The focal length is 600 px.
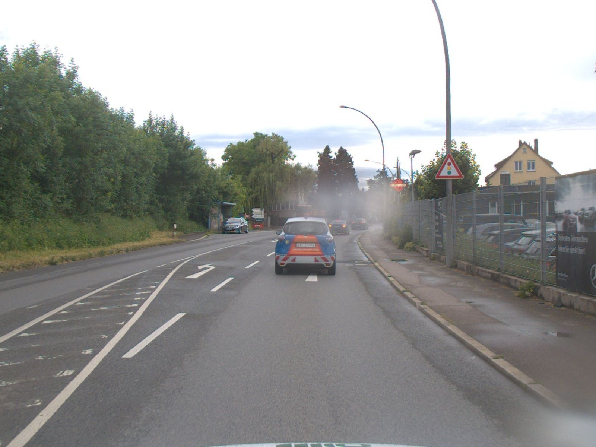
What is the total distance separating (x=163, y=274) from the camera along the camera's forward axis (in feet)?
52.4

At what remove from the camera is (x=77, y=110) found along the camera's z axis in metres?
28.8

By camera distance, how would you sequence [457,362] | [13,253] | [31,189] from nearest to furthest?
1. [457,362]
2. [13,253]
3. [31,189]

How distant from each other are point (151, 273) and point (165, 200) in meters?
32.2

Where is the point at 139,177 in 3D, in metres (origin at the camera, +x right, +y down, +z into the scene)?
(-10.64, -2.96, 40.19)

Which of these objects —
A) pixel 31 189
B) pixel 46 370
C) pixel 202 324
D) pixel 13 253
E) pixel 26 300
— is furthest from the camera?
pixel 31 189

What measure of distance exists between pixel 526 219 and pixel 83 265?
13.4 meters

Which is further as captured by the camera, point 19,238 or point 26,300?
point 19,238

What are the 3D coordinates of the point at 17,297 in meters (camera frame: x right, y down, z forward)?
(-5.37, 1.36, 11.46)

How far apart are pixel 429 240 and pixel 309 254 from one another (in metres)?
9.43

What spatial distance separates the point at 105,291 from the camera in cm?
1236

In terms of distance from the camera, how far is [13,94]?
22035mm

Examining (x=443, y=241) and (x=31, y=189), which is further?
(x=31, y=189)

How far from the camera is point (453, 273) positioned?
15.9 metres

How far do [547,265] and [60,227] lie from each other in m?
20.1

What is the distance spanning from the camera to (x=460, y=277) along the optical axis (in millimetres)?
14976

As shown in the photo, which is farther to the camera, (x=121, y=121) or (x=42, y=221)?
(x=121, y=121)

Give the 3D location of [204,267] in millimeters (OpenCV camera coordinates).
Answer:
(-2840, 1281, 18253)

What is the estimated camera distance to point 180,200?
46.7m

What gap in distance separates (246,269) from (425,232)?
32.2 feet

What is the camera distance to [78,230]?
26173mm

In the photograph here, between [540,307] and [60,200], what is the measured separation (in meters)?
21.8

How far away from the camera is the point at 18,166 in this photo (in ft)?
75.3
